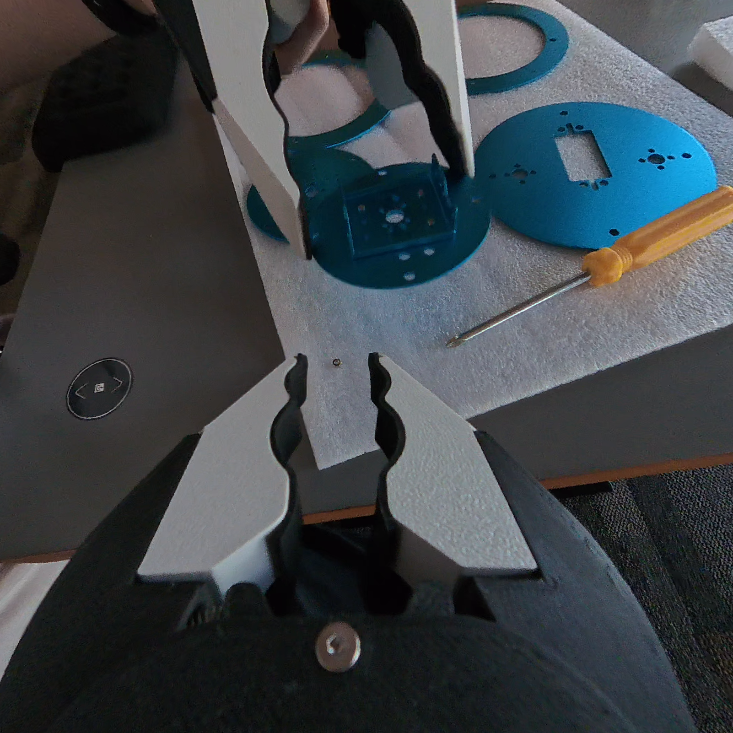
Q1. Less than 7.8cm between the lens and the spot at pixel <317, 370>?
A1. no

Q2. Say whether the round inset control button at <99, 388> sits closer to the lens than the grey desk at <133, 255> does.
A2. yes

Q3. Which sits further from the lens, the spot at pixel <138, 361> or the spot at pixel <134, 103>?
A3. the spot at pixel <134, 103>

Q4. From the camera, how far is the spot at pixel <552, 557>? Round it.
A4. ~7cm

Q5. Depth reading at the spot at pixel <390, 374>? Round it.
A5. ~12cm

